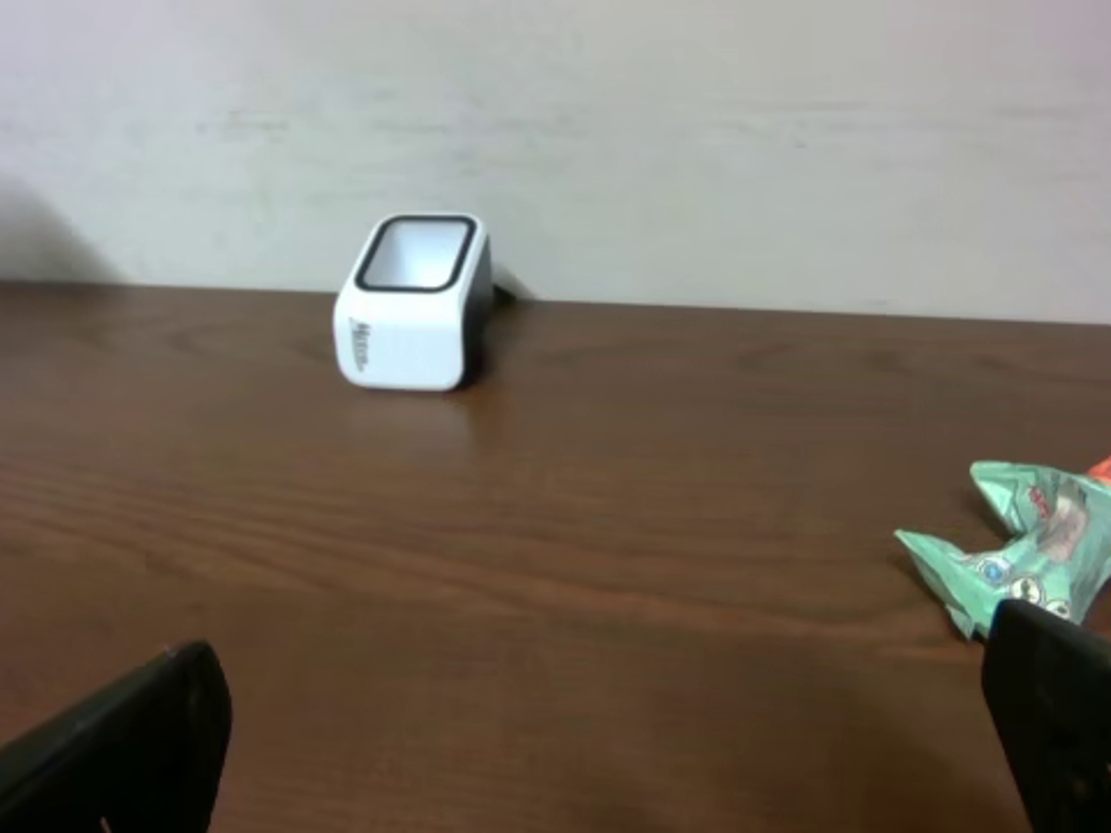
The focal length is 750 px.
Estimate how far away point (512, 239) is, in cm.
60.8
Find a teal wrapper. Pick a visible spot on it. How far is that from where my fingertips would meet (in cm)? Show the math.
Where the fingertips would meet: at (581, 689), depth ≈ 9.5 cm
Teal wrapper: at (1082, 524), depth ≈ 30.7 cm
Ahead = object depth - fingertip depth = 30.7 - 9.5 = 21.2 cm
Right of the fingertips ≈ 20.6 cm
Down from the fingertips ≈ 1.1 cm
Straight-line distance = √(ahead² + right² + down²) = √(21.2² + 20.6² + 1.1²) = 29.6 cm
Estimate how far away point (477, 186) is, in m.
0.589
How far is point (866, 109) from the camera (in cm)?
50.8
